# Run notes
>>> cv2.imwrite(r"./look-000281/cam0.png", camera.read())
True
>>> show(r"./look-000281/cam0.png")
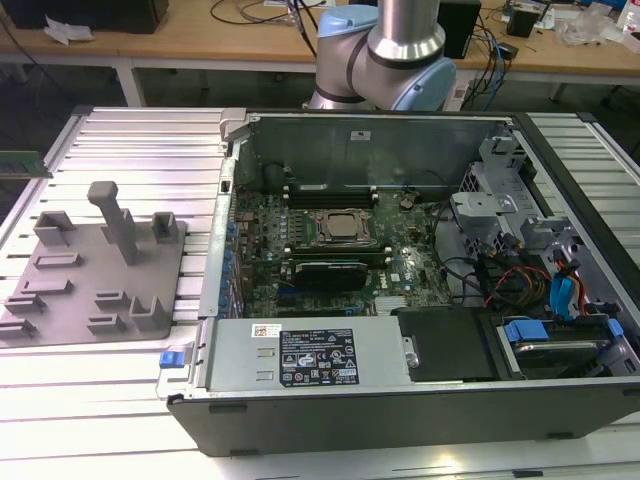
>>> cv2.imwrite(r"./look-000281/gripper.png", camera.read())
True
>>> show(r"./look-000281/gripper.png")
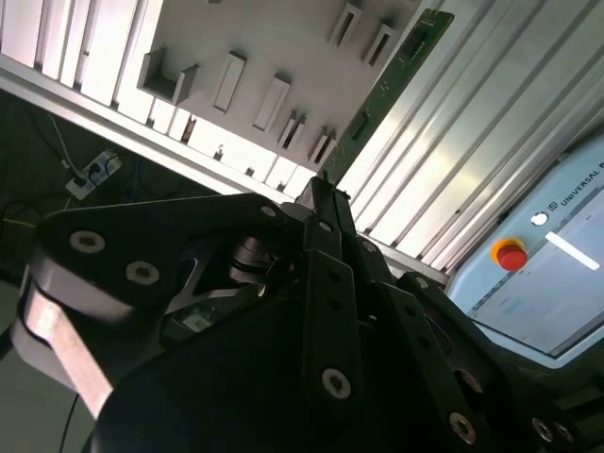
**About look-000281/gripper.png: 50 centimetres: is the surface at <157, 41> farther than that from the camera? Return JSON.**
{"value": false}

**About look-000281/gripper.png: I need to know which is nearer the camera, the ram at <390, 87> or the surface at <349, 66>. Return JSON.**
{"value": "ram at <390, 87>"}

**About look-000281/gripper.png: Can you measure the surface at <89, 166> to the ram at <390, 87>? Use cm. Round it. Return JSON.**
{"value_cm": 140}

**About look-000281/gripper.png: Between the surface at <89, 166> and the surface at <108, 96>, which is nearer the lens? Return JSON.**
{"value": "surface at <108, 96>"}

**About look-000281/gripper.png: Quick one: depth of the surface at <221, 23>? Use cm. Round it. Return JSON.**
{"value_cm": 34}

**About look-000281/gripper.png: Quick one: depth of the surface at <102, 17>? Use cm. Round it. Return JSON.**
{"value_cm": 35}

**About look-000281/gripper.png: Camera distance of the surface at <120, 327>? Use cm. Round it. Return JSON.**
{"value_cm": 7}

